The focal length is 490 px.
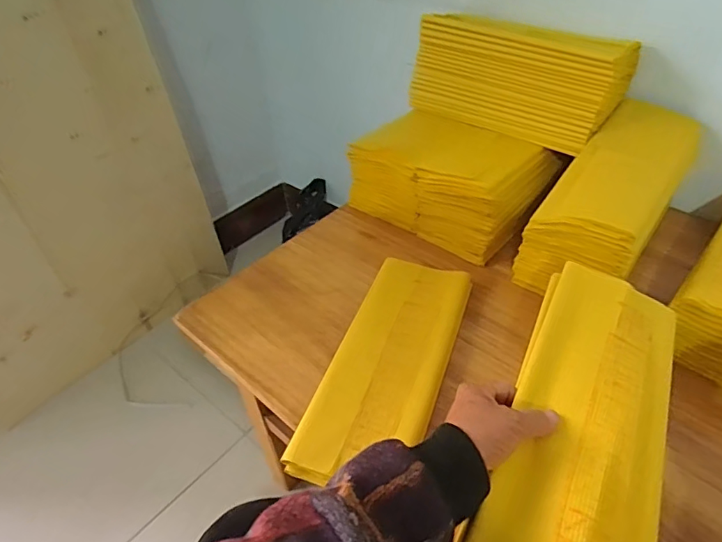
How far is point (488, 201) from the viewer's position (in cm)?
63.9

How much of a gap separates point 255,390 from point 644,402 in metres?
0.40

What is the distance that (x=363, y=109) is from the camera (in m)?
1.49

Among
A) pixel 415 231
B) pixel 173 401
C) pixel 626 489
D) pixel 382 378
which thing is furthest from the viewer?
pixel 173 401

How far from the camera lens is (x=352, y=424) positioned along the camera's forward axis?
1.699ft

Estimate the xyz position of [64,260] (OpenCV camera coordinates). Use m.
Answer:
(-0.619, -0.023, 1.055)

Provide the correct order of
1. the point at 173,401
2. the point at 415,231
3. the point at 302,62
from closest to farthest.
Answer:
the point at 415,231
the point at 173,401
the point at 302,62

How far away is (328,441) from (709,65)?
1.24 m

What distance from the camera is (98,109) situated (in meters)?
1.02

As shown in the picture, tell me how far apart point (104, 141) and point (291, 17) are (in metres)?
0.57

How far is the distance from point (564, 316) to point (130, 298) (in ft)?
3.42

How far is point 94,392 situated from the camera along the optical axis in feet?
3.66

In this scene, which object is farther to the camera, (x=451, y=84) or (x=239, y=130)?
(x=239, y=130)

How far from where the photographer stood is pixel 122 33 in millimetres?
1010

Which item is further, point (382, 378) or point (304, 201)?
point (304, 201)

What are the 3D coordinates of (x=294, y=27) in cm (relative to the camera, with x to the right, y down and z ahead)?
(-17.5, -64.5, 129.1)

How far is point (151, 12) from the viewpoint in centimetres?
104.8

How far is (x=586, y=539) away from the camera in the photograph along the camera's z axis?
0.33m

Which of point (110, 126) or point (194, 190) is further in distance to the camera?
point (194, 190)

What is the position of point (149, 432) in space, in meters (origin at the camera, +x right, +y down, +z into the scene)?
(-0.456, 0.349, 1.095)

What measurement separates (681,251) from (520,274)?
0.25 meters

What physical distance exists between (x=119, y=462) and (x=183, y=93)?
0.87 m

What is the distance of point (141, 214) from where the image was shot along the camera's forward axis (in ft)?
3.80
